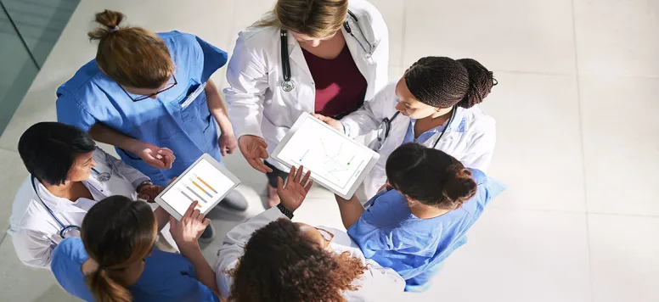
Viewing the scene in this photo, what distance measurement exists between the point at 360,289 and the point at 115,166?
1.16 m

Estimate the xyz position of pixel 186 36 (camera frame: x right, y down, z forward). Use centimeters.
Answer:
(-56, -45, 198)

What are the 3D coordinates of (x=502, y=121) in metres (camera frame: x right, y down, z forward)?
(1.05, -0.18, 3.09)

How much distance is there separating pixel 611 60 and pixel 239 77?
8.31 feet

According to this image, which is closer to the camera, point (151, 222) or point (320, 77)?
point (151, 222)

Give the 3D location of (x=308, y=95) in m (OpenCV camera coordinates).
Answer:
(-0.08, -0.22, 2.05)

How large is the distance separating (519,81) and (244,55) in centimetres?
199

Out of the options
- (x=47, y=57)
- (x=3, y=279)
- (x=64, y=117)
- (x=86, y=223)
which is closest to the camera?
(x=86, y=223)

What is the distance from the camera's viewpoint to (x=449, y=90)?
5.56 ft

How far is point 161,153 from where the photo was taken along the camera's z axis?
6.83 feet

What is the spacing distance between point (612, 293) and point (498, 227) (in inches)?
25.3

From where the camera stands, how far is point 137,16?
3396 millimetres

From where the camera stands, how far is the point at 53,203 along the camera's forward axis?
5.74 feet

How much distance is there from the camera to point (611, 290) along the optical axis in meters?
2.64

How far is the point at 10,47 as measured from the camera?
3.01 meters

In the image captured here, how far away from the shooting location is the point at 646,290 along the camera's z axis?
2.64 metres

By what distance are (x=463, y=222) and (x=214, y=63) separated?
119 centimetres

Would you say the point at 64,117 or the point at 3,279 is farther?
the point at 3,279

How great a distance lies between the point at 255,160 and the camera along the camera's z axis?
2.19 m

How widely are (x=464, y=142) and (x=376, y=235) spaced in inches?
19.2

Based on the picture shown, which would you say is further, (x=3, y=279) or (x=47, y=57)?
(x=47, y=57)

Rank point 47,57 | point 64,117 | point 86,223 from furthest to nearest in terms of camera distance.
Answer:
point 47,57 > point 64,117 > point 86,223

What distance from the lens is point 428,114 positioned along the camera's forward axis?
6.02 ft
